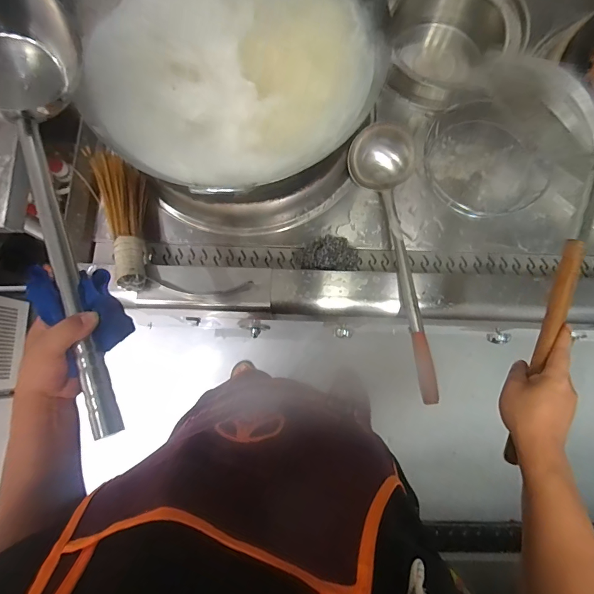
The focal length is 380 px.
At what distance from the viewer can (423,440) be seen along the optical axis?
1.40 m

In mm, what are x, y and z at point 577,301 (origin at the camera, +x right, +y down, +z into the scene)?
(526, 9, 710)

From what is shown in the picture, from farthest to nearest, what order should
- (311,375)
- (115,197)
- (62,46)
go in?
1. (311,375)
2. (115,197)
3. (62,46)

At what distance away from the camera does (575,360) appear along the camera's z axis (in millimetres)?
1445

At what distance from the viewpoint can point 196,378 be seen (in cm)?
151.4

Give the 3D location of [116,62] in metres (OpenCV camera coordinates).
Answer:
(-0.304, -0.396, 0.640)

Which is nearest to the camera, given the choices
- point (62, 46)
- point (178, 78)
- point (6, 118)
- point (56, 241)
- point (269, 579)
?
point (269, 579)

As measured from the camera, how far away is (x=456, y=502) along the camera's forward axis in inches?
53.60

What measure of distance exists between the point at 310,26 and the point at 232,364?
45.50 inches

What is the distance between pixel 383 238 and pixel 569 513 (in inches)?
20.18

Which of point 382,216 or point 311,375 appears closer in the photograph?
point 382,216

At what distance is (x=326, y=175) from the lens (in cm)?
73.8

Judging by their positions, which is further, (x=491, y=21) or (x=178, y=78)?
(x=491, y=21)

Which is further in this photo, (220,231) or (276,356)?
(276,356)

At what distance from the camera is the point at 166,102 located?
0.63 meters

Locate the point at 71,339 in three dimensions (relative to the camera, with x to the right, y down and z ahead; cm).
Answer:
(-24.0, 4.5, 40.3)

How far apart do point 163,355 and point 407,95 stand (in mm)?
1215

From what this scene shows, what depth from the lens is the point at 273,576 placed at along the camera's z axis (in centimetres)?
30.1

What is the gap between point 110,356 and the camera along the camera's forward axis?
1.34 meters

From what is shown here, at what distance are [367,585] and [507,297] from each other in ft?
1.93

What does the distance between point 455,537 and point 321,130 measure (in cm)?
143.6

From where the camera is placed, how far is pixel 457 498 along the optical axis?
53.51 inches

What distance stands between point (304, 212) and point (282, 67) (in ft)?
0.84
